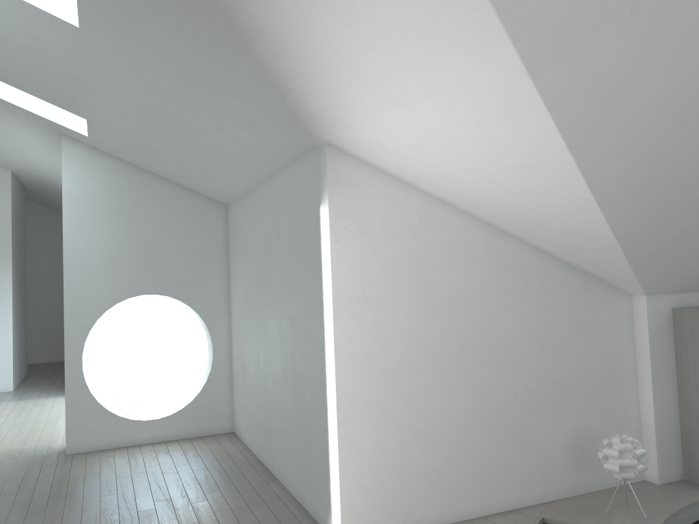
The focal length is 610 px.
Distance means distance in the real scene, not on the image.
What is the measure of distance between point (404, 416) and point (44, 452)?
4.40 m

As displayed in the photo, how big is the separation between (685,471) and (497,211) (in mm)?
2719

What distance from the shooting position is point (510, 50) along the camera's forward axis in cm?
236

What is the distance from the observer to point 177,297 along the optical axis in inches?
268

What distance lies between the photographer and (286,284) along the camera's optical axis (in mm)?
4893

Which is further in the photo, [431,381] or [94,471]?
[94,471]

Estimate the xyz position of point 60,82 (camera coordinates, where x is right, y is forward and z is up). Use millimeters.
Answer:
(-2273, 4757, 1266)

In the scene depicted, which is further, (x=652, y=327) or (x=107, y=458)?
(x=107, y=458)

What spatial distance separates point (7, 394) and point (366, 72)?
32.4 ft

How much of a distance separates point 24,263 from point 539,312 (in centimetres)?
1122

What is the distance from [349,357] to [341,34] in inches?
82.9

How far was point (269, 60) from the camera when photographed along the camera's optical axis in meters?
3.14

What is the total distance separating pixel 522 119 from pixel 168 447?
5.24 m

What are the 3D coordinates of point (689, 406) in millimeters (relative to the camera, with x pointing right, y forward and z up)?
(2680, 4766, -1286)

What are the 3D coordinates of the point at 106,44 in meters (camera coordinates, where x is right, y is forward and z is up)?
(-1.48, 3.69, 1.22)

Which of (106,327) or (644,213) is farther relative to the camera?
(106,327)

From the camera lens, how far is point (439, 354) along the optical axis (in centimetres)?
421

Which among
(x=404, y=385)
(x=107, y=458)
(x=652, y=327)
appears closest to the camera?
(x=404, y=385)

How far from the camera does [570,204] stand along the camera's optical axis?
141 inches

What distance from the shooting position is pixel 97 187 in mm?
6558

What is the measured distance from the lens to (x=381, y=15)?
95.6 inches

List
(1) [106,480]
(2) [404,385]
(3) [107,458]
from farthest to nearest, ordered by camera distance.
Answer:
1. (3) [107,458]
2. (1) [106,480]
3. (2) [404,385]

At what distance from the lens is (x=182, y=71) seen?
3.69m
